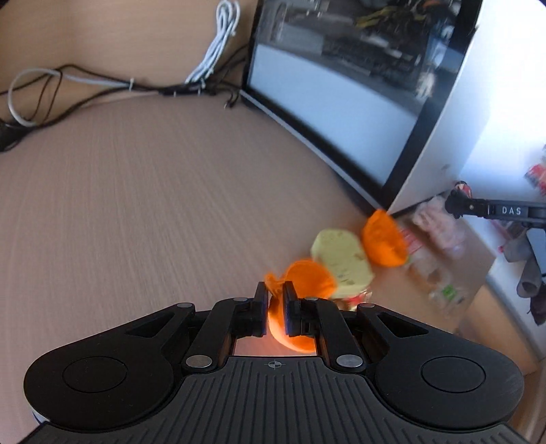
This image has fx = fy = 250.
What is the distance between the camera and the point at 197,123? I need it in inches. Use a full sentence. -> The point at 197,123 is at a depth of 12.7 in.
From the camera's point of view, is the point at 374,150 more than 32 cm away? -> no
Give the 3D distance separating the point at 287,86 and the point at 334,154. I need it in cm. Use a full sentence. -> The point at 334,154 lies at a distance from the point at 287,86 of about 15.5 cm.
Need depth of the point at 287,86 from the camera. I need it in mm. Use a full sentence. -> The depth of the point at 287,86 is 354 mm.
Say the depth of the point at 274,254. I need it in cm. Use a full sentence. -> From the lens, the point at 274,254 is about 19.6 cm away.
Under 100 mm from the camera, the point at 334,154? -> no
